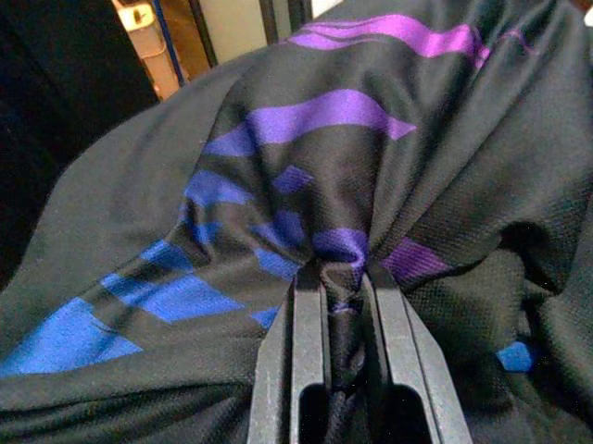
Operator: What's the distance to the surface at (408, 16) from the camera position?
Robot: 4.8 inches.
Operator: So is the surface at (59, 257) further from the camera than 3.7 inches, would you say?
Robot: Yes.
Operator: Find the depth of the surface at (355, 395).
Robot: 3.4 inches.
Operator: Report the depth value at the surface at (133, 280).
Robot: 4.5 inches.
